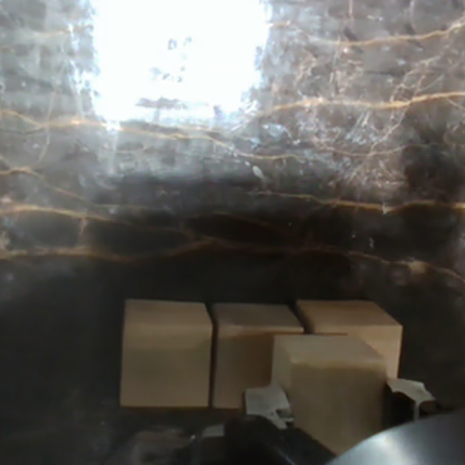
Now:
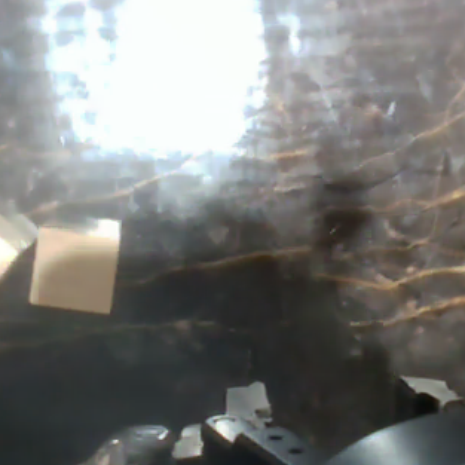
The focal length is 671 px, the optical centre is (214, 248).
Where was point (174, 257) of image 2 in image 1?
out of view
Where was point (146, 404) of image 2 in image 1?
out of view
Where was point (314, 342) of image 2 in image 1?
out of view
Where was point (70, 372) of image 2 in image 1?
out of view
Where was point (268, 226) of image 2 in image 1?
out of view
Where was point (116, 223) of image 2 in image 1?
out of view
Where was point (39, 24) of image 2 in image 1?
out of view
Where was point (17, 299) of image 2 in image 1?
out of view
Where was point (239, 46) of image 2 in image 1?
out of view
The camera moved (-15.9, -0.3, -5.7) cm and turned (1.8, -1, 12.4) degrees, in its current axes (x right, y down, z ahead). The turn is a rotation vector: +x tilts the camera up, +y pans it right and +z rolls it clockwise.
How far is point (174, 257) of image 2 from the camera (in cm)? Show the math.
Same point in image 1: out of view, so can't triangulate
Estimated depth ≈ 28.6 cm
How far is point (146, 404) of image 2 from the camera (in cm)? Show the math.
Same point in image 1: out of view, so can't triangulate
Estimated depth ≈ 29.3 cm
